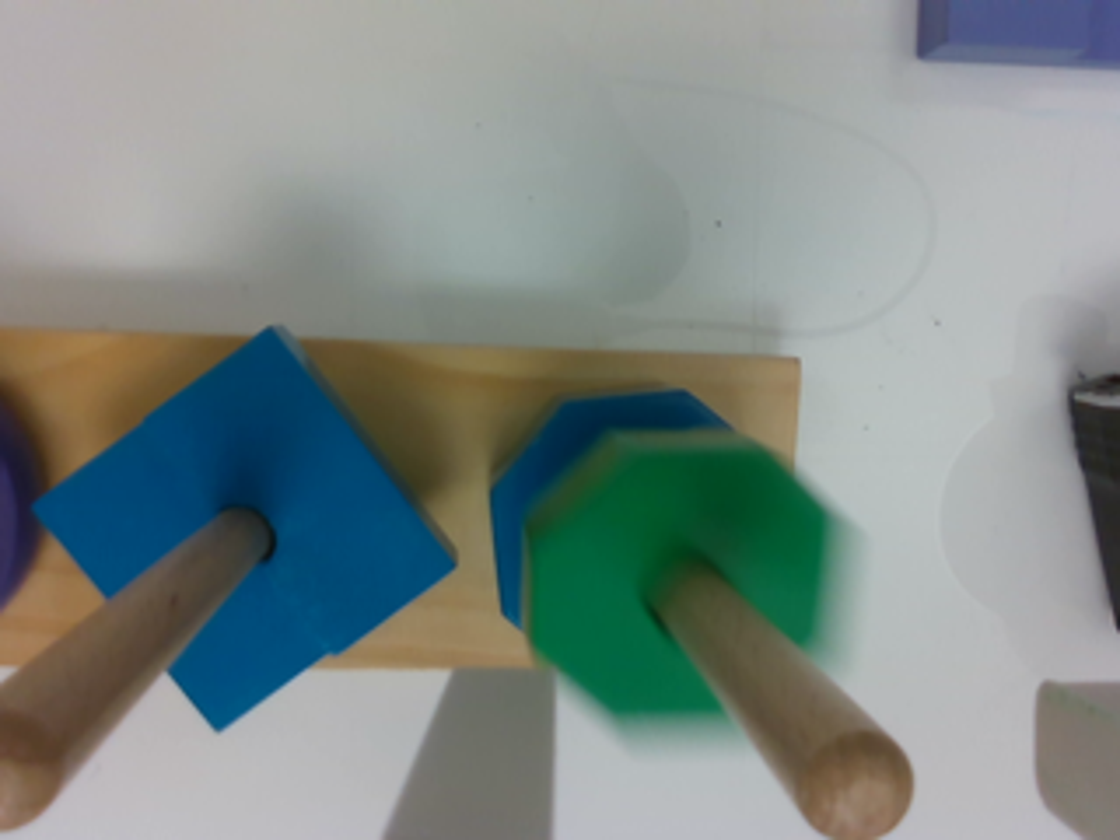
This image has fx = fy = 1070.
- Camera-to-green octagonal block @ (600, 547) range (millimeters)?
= 207
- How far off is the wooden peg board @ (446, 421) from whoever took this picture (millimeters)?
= 281
